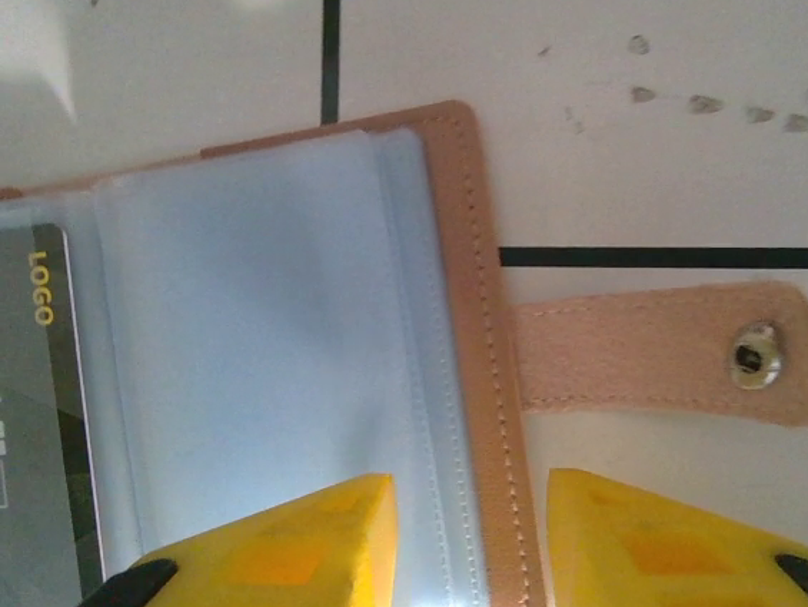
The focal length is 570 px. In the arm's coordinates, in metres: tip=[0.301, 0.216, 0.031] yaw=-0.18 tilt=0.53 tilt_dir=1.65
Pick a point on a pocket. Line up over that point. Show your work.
Pocket: pixel (258, 360)
Spot straight below the gripper: (481, 475)
Error right in the picture: about -0.044 m
Error up in the picture: about 0.023 m
Picture right, in the arm's axes = (cos(yaw), sin(yaw)) = (cos(-0.18), sin(-0.18)) = (0.984, -0.179)
Picture up, in the arm's axes = (-sin(yaw), cos(yaw)) = (0.179, 0.984)
Move = error right * picture right + error up * picture up = -0.044 * (0.984, -0.179) + 0.023 * (0.179, 0.984) = (-0.039, 0.031) m
Target = tip + move = (0.301, 0.216) + (-0.039, 0.031) = (0.262, 0.247) m
Distance to move = sqrt((-0.039)^2 + 0.031^2) = 0.050 m
Already lined up (within 0.02 m)? 0.050 >= 0.02, so no
